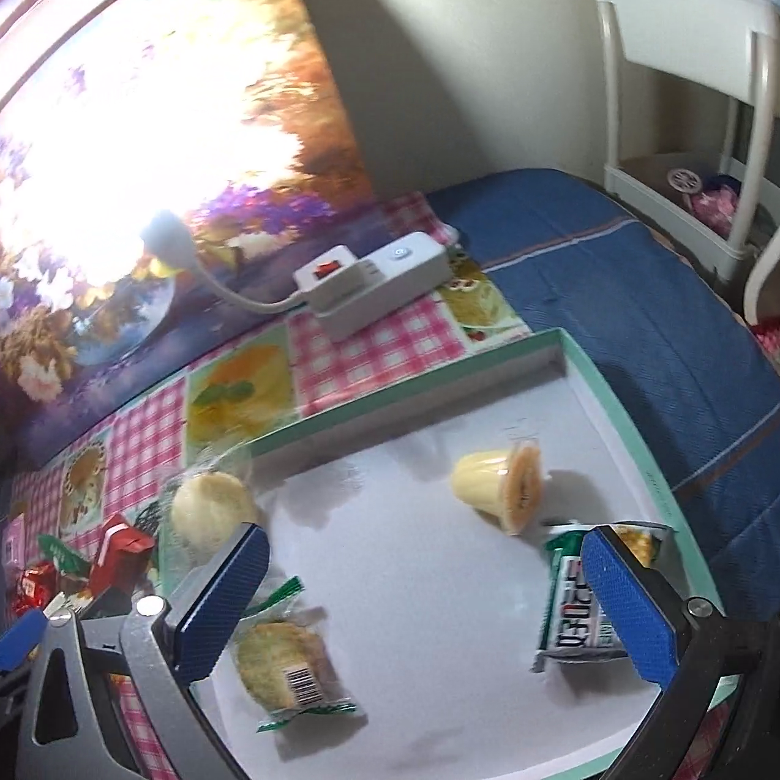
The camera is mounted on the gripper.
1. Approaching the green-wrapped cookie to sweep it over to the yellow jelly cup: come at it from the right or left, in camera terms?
Left.
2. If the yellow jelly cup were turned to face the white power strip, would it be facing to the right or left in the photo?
Left.
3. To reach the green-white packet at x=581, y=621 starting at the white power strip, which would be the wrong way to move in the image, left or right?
Left.
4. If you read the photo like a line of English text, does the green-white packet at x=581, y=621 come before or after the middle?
After.
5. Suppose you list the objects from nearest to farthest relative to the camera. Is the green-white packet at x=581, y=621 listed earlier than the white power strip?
Yes.
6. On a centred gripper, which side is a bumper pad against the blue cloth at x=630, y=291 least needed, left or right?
Left.
